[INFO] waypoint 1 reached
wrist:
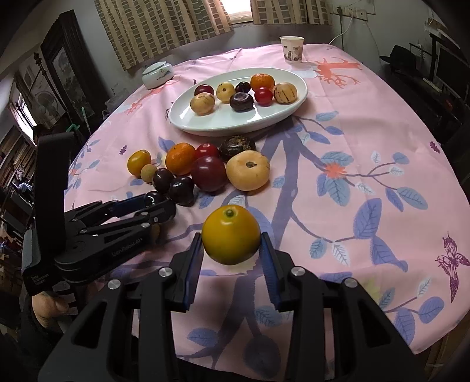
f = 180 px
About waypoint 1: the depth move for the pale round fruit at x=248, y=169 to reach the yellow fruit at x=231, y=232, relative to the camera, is closer
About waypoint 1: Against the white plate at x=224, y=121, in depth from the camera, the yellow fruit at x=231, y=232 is closer.
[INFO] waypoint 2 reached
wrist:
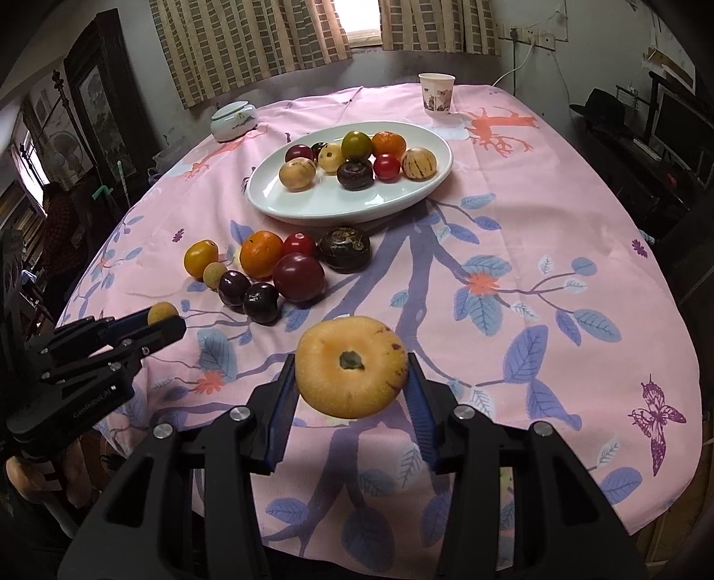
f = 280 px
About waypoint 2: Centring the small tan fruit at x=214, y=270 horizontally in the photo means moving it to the right.
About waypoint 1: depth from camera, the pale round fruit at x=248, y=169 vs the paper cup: closer
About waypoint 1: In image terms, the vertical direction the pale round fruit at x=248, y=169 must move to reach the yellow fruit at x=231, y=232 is down.
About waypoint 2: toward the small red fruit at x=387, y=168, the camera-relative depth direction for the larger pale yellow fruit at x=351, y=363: farther
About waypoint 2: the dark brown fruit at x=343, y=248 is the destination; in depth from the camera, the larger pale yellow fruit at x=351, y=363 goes farther
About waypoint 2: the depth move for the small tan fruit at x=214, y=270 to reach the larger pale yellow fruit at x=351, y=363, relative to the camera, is closer
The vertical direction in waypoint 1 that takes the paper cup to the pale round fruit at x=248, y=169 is down.
